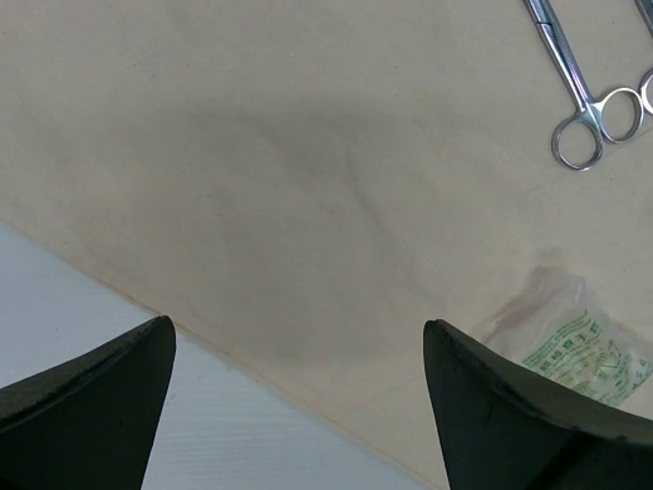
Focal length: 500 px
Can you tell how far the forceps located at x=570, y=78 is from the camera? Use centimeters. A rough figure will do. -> 27 centimeters
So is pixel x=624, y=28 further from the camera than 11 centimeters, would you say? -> yes
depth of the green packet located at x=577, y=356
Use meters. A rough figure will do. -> 0.29 meters
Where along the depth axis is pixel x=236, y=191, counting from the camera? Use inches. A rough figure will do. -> 10 inches
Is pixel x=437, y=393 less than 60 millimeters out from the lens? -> no
